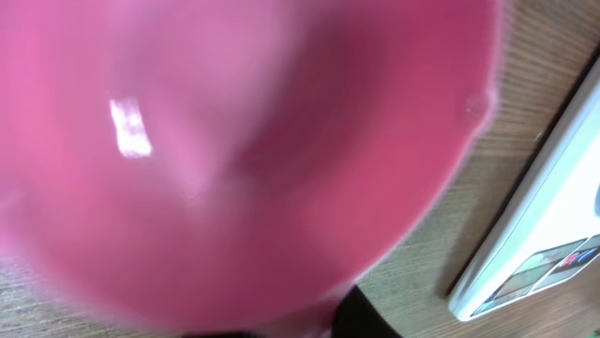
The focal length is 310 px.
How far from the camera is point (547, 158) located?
135mm

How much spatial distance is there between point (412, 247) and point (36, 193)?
0.133 meters

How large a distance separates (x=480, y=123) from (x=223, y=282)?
0.351ft

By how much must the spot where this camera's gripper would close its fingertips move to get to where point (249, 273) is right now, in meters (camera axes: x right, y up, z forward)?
(-0.013, 0.006, -0.014)

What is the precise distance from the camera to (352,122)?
0.087 meters

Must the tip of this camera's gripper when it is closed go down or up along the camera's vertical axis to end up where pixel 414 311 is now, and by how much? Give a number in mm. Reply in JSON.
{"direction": "down", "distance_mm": 48}

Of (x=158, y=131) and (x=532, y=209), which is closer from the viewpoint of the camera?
(x=158, y=131)

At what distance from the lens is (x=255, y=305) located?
0.255ft

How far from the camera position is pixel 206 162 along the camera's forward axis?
75mm

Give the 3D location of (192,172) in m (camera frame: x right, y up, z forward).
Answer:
(-0.026, -0.001, 0.074)

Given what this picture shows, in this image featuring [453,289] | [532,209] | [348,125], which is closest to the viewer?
[348,125]

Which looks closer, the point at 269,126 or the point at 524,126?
the point at 269,126

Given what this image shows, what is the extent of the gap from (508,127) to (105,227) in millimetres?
147

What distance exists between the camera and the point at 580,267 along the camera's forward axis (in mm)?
229

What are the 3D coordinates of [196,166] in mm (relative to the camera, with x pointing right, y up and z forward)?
(-25, 1, 74)

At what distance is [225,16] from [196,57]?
10 millimetres

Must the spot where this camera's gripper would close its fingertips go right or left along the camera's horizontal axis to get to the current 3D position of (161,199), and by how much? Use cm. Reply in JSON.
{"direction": "left", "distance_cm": 3.3}

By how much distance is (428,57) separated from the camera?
0.286 feet

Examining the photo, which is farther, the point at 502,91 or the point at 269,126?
the point at 502,91

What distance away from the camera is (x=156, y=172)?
70mm

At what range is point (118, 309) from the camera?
0.081 m

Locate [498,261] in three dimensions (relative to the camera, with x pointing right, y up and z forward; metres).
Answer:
(0.099, -0.046, 0.151)

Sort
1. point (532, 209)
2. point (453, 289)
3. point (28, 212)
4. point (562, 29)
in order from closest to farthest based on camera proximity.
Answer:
point (28, 212) → point (562, 29) → point (532, 209) → point (453, 289)

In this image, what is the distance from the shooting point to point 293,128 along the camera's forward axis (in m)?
0.082

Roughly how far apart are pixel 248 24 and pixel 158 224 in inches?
2.03

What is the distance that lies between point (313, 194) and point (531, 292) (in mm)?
212

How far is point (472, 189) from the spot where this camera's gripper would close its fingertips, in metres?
0.092
